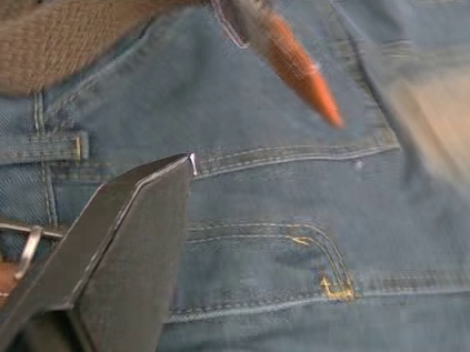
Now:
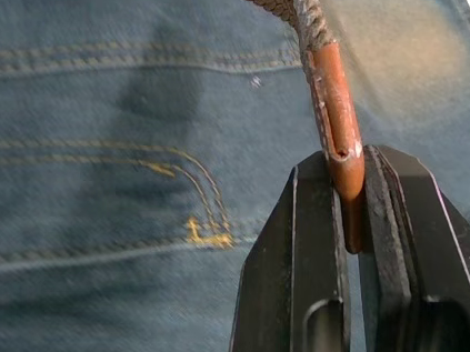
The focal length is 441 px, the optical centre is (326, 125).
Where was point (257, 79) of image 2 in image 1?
[359, 163]
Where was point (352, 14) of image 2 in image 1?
[430, 98]
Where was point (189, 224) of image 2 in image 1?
[323, 282]
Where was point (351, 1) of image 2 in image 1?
[428, 86]
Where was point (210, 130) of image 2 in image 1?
[330, 208]
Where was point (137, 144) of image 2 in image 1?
[282, 223]
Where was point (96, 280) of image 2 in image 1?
[266, 324]
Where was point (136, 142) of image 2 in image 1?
[281, 221]
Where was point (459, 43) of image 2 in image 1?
out of view
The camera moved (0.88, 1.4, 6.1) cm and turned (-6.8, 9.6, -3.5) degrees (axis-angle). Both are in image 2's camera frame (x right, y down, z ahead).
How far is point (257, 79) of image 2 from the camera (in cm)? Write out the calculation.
Match in image 1: (359, 163)
Lens distortion: small
Corrected for the turn = (359, 163) rotated by (6.8, -9.6, 3.5) degrees = (284, 110)
Parallax in y = 110 - 79 = 31 px
Pixels from centre = 110 - 125 = -15 px
Depth = (focal length * move down - pixels from centre * move ahead) / parallax = (441 * 1.4 - (-15) * 6.1) / 31 = (617.4 - (-91.5)) / 31 = 708.9 / 31 = 22.9 cm
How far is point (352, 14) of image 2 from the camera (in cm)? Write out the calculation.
Match in image 1: (430, 98)
Lens distortion: small
Corrected for the turn = (430, 98) rotated by (6.8, -9.6, 3.5) degrees = (358, 50)
Parallax in y = 50 - 14 = 36 px
Pixels from centre = 50 - 125 = -75 px
Depth = (focal length * move down - pixels from centre * move ahead) / parallax = (441 * 1.4 - (-75) * 6.1) / 36 = (617.4 - (-457.5)) / 36 = 1074.9 / 36 = 29.9 cm
